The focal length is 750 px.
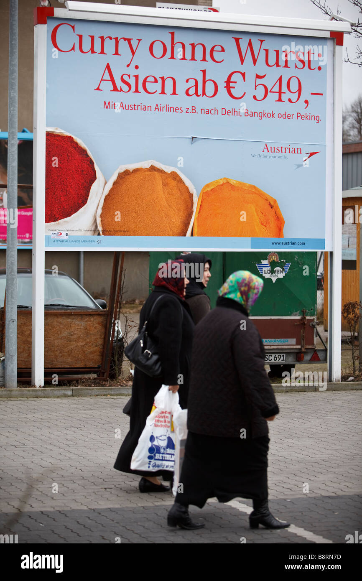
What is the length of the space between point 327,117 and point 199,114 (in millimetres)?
2061

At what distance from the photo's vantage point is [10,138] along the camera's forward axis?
10.4m

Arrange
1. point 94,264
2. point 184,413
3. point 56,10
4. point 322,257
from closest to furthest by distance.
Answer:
point 184,413 < point 56,10 < point 322,257 < point 94,264

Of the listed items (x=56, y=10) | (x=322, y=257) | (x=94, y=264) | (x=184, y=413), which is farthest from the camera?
(x=94, y=264)

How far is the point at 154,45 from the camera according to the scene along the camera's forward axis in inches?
422

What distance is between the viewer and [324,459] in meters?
7.21

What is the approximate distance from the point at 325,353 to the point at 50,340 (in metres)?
4.20

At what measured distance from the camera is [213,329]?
5.00m

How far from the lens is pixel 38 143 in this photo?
10234mm

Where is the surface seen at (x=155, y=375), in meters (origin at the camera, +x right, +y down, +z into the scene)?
(-0.20, 0.66, 5.84)

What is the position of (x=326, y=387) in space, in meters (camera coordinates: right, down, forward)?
(2.21, 1.47, 11.38)

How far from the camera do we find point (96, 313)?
10789 millimetres

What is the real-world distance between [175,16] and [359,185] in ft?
57.5

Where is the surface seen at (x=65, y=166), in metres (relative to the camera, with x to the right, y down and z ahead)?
(-1.61, -1.71, 10.40)

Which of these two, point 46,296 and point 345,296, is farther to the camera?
point 345,296

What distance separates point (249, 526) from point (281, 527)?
0.22m

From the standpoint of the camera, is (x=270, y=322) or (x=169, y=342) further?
(x=270, y=322)

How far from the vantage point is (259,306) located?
11.3 meters

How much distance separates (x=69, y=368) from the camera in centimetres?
1077

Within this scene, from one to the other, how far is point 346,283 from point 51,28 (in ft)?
32.2

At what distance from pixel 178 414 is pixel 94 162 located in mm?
5793

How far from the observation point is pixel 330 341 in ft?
37.9

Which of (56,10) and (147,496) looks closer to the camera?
(147,496)
